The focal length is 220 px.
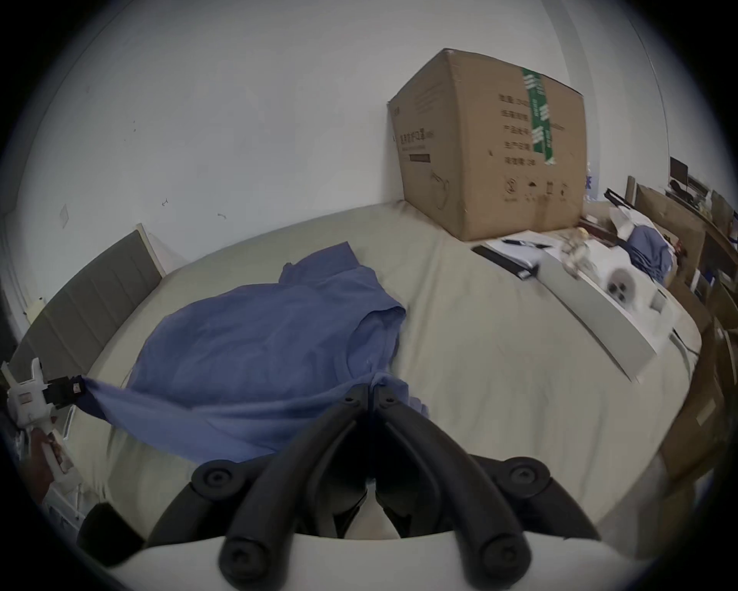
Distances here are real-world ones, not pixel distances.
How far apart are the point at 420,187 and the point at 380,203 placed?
0.999ft

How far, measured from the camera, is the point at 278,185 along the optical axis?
899 millimetres

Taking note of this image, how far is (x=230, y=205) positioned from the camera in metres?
0.903

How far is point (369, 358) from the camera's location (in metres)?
0.261

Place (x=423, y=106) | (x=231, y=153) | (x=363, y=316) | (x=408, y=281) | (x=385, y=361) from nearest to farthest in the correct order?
(x=385, y=361) < (x=363, y=316) < (x=408, y=281) < (x=423, y=106) < (x=231, y=153)

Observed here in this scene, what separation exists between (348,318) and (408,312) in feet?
0.314

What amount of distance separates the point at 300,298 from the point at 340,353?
0.509 feet

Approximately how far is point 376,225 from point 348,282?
15.66 inches

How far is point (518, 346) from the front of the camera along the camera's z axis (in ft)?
0.810

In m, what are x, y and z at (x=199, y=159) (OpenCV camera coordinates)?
(-0.841, -0.675, 0.726)

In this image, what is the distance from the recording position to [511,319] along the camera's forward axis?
11.30 inches

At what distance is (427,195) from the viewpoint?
693 millimetres

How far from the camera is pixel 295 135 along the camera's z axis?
2.556ft

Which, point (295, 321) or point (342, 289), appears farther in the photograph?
point (342, 289)

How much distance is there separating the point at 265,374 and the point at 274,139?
3.305 ft

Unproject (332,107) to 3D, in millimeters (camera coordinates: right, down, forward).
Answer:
(-162, -840, 728)

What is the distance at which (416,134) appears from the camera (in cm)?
60.2

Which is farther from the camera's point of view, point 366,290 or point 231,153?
point 231,153

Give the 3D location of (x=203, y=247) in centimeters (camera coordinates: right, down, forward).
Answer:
(-93.6, -27.6, 98.8)

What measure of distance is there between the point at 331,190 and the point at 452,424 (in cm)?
102.9

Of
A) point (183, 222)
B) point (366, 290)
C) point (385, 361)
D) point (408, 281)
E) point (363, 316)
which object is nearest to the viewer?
point (385, 361)

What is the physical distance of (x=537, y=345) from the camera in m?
0.239

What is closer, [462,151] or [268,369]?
[268,369]
